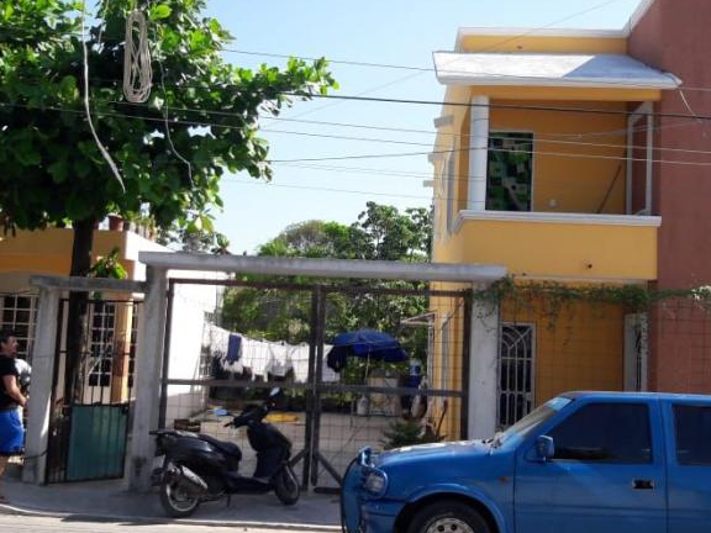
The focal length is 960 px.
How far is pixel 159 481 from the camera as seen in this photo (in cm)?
1051

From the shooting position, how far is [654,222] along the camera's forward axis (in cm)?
1373

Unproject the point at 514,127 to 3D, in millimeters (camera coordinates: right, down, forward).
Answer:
(2682, -2348, 16112)

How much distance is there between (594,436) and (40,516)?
20.0 feet

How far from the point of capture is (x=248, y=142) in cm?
1234

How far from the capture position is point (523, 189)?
16200mm

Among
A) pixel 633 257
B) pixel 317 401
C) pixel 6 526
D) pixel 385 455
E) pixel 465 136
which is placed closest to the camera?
pixel 385 455

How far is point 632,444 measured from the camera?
779 centimetres

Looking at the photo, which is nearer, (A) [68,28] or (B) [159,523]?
(B) [159,523]

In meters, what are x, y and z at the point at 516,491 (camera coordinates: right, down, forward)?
(1.29, 1.80, 7.64)

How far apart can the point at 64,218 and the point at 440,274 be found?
16.0 ft

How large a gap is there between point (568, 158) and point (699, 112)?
256 centimetres

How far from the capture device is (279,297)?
41.7 ft

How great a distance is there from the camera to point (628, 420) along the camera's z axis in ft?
25.9

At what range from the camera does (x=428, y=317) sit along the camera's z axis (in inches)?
833

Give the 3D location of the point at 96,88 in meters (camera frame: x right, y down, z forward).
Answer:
(-3.25, -2.24, 12.03)

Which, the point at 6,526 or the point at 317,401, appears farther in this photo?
the point at 317,401

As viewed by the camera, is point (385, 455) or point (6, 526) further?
point (6, 526)

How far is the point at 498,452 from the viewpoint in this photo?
7.84 m

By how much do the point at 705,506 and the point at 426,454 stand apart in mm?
2240

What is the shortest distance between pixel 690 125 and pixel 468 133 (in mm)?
3665

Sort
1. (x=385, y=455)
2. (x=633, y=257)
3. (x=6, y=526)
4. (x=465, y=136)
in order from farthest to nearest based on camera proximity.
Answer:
(x=465, y=136) > (x=633, y=257) > (x=6, y=526) > (x=385, y=455)

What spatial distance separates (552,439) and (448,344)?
790 centimetres
